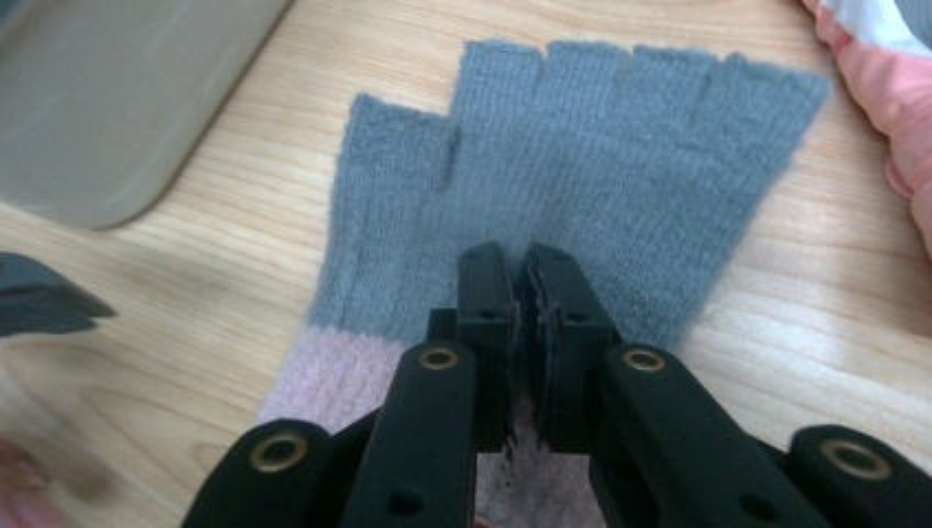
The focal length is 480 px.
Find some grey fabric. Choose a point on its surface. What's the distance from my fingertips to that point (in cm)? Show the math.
Where the fingertips would meet: at (503, 291), depth ≈ 11.2 cm
Grey fabric: at (607, 152), depth ≈ 10.4 cm
Ahead = object depth - fingertip depth = 10.4 - 11.2 = -0.8 cm
Right of the fingertips ≈ 2.2 cm
Down from the fingertips ≈ -3.1 cm
Distance = √(ahead² + right² + down²) = √((-0.8)² + 2.2² + (-3.1)²) = 3.9 cm
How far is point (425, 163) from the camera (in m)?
0.111
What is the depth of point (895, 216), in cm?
14.4
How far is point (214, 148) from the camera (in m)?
0.192
